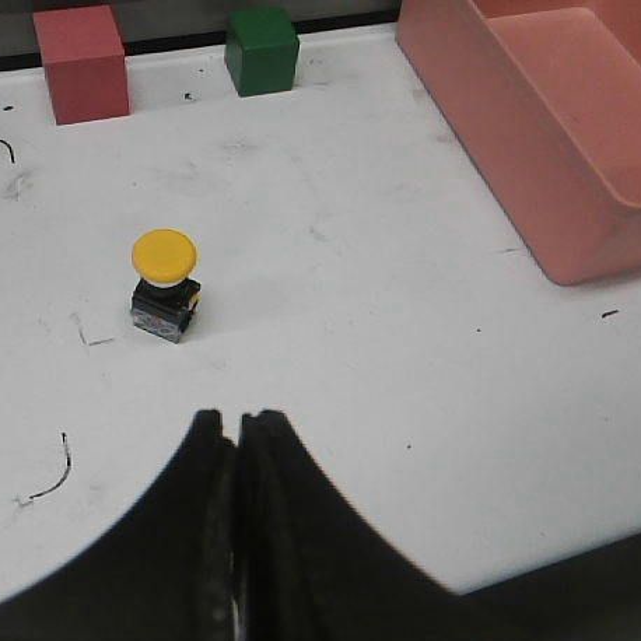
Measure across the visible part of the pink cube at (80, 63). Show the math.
True span ~ 5.7 cm
Edge pixels: (45, 69), (124, 57)
Span in pixels = sqrt((124 - 45)**2 + (69 - 57)**2) = 80 px
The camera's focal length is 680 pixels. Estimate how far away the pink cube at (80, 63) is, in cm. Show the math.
Depth = focal length * true span / span in pixels = 680 * 5.7 / 80 = 48.5 cm
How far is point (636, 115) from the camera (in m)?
0.611
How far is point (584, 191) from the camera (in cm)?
44.4
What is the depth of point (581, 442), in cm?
43.2
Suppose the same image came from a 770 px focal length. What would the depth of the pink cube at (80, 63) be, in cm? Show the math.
Depth = focal length * true span / span in pixels = 770 * 5.7 / 80 = 54.9 cm
